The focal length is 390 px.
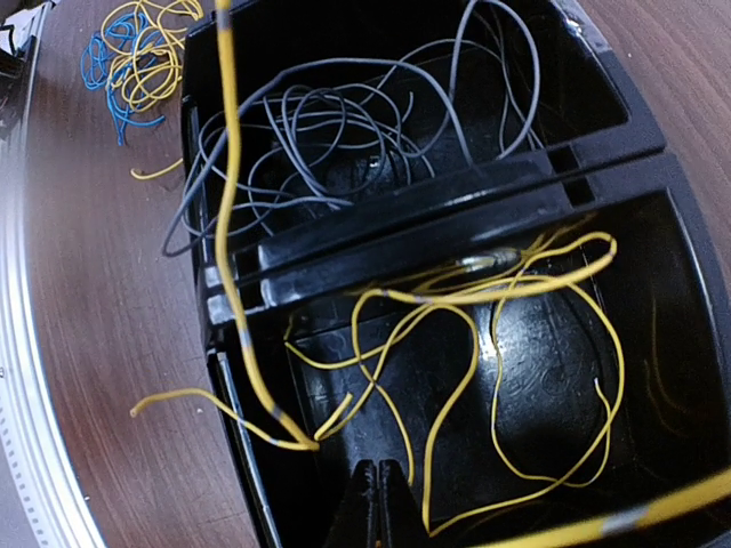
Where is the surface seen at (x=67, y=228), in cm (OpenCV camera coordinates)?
(-23.9, -3.4, 24.0)

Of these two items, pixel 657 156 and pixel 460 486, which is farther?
pixel 460 486

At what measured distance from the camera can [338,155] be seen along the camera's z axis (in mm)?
186

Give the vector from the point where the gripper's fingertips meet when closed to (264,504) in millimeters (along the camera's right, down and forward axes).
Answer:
(-42, 33, 32)

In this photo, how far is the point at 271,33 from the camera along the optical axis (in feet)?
0.461

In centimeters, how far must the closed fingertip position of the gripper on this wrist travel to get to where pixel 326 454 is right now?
8.0

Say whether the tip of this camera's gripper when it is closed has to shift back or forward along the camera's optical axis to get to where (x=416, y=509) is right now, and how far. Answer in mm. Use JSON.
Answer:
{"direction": "back", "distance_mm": 24}

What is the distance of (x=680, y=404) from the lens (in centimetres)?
9.2

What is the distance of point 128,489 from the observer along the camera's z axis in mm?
191

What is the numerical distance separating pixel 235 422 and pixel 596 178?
145mm

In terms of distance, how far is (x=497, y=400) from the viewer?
0.150 metres

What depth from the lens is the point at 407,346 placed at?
6.41 inches

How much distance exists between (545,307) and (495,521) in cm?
9.1

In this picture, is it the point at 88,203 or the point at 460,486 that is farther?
the point at 88,203

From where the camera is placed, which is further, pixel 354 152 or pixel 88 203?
pixel 88 203

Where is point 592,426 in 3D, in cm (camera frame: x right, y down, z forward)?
(9.4, 6.6, 13.7)

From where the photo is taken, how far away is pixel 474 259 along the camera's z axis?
97mm

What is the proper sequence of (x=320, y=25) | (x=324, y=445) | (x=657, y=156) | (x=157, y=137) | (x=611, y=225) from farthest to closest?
(x=157, y=137) > (x=324, y=445) > (x=320, y=25) > (x=611, y=225) > (x=657, y=156)

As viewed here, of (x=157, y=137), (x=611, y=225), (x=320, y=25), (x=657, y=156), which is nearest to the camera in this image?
(x=657, y=156)

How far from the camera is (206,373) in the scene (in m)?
0.188

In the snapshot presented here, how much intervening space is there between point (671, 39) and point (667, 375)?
199 mm

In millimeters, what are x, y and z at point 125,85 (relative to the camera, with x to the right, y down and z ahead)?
(-200, -152, 246)

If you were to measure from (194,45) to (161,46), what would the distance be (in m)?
0.162

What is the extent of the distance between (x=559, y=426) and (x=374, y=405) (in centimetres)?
8.1

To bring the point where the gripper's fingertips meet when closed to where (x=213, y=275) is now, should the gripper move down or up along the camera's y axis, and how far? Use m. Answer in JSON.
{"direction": "up", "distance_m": 0.053}

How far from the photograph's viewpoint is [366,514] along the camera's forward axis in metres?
0.066

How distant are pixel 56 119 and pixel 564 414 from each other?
0.471m
